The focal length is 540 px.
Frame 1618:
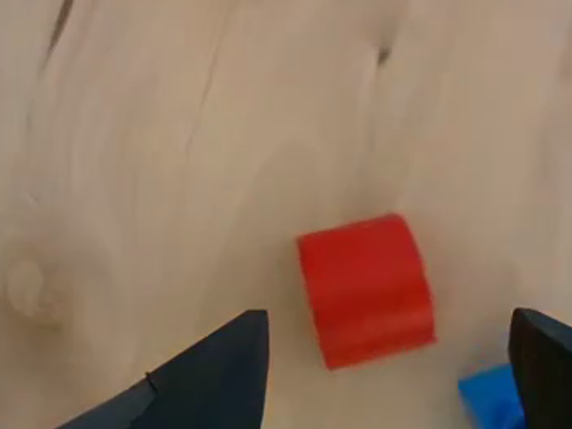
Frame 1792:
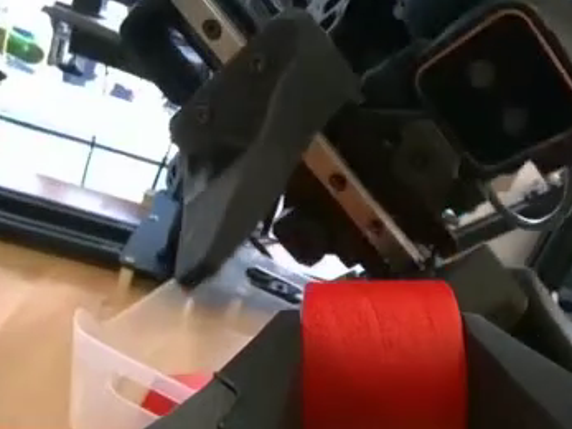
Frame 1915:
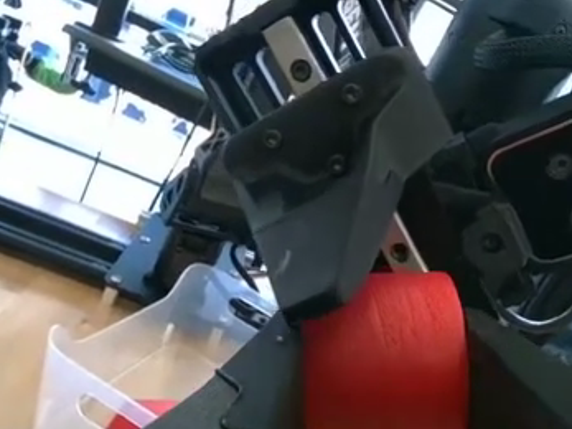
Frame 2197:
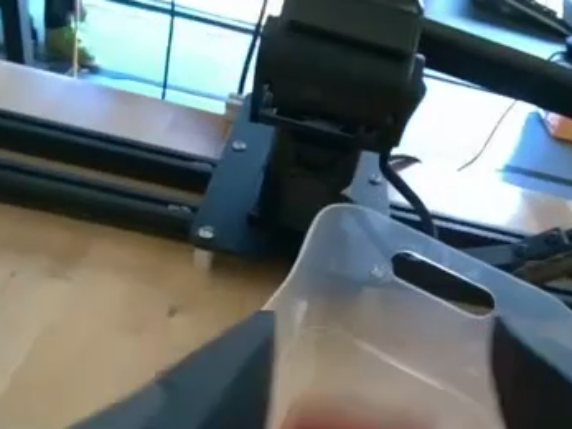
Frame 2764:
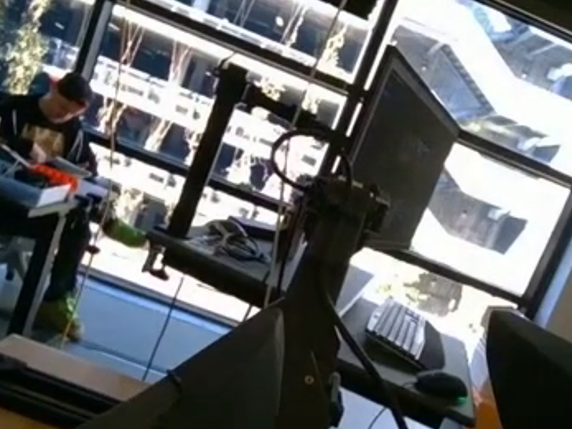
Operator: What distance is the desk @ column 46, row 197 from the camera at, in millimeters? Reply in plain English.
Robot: Roughly 1956mm from the viewpoint.
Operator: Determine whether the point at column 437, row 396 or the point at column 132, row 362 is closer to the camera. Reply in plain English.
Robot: The point at column 437, row 396 is the nearer one.
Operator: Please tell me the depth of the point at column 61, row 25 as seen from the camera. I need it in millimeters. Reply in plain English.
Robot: 3443mm.
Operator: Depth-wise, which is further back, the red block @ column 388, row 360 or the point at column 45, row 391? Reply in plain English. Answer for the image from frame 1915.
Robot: The point at column 45, row 391, it's more distant.
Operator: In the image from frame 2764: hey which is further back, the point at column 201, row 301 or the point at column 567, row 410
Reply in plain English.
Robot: The point at column 201, row 301 is more distant.
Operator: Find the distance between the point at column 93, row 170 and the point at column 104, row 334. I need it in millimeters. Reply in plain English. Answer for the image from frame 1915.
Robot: roughly 2849mm
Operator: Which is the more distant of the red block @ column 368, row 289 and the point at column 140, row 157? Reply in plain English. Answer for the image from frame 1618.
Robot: The point at column 140, row 157 is more distant.
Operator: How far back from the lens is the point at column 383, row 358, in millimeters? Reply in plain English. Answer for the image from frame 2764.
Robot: Around 1126mm.
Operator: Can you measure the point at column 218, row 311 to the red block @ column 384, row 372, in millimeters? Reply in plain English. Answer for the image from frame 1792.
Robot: ~416mm
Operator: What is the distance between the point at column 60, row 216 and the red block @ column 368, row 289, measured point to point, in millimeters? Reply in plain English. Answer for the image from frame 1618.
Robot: I get 91mm.
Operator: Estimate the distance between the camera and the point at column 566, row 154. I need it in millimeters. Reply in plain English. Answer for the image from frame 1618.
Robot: Depth: 166mm.
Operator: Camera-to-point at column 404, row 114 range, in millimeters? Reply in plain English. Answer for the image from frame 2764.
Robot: Around 1081mm.
